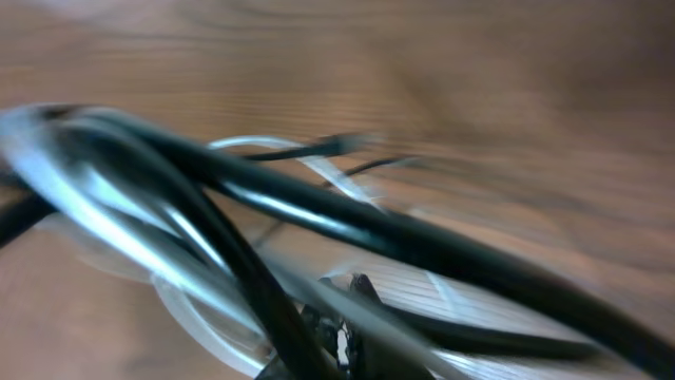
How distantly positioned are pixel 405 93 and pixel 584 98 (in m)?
0.121

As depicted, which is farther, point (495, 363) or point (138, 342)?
point (138, 342)

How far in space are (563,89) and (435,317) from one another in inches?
7.15

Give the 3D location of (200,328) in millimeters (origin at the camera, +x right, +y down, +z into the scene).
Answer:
(-148, 155, 376)

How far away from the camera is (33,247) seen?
0.590 m

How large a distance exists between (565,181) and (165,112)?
0.430 metres

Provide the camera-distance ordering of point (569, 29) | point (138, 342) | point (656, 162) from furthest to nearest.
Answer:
point (138, 342) → point (569, 29) → point (656, 162)

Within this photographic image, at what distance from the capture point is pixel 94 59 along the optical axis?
0.527 metres

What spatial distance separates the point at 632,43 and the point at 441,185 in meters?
0.143

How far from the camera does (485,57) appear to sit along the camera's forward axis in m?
0.249

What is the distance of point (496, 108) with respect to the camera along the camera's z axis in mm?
243

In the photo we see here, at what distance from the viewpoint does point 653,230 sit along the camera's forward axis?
198mm

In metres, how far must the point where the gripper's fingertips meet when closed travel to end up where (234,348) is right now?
0.305

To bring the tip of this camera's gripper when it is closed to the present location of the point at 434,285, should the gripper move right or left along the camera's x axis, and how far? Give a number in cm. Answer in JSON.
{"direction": "right", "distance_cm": 7.5}

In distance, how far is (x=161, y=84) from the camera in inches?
17.17

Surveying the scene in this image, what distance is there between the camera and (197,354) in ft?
1.232

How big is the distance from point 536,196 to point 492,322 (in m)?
0.092

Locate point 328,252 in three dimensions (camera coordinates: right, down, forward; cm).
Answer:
(-0.5, 5.7, 30.5)

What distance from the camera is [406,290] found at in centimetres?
26.7

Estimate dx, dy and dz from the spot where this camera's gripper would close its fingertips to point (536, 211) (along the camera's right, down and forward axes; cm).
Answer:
(13.5, -1.9, 13.3)

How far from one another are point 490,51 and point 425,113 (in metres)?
0.063

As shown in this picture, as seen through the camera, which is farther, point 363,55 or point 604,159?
point 363,55

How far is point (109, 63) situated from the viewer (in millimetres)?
503

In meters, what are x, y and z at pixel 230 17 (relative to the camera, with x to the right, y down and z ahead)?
(-0.117, -0.192, 0.383)

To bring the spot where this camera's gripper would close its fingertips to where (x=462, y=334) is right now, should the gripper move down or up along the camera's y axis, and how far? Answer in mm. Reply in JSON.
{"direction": "down", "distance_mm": 70}

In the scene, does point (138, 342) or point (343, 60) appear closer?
point (343, 60)

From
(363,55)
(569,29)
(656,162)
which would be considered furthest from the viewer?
(363,55)
